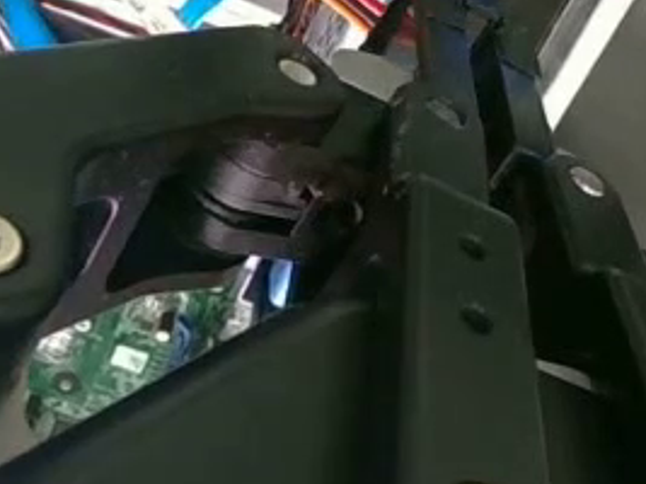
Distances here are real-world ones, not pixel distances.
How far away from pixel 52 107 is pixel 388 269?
0.033 m

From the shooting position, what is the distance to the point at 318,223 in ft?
0.374

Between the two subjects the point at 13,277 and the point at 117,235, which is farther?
the point at 117,235

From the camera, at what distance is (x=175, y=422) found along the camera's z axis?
0.233 feet

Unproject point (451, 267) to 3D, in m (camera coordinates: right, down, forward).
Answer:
(0.012, 0.002, 0.087)

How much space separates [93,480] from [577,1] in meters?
0.131

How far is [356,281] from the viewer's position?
0.305 ft

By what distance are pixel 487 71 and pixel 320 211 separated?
0.044 meters

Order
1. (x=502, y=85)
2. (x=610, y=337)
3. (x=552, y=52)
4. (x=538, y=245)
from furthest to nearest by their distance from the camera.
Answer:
(x=552, y=52) > (x=502, y=85) > (x=538, y=245) > (x=610, y=337)

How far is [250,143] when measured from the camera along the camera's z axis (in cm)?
10.4

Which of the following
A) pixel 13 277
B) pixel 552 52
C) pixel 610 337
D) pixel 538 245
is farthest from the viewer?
pixel 552 52

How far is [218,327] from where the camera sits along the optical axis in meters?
0.386

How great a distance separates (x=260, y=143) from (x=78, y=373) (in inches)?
12.91

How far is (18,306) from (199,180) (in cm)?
4.0

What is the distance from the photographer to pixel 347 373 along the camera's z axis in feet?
0.268

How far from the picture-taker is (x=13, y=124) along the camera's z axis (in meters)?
0.083

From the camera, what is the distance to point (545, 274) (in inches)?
4.38

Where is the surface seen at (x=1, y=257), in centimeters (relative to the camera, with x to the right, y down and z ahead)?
(-2.3, 0.1, 7.2)

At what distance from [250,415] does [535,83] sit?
0.085 metres

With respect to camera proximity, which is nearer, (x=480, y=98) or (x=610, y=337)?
(x=610, y=337)

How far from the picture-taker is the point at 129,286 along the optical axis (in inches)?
4.29

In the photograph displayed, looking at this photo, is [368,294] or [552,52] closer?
[368,294]

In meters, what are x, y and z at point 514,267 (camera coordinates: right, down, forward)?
(0.018, 0.002, 0.091)
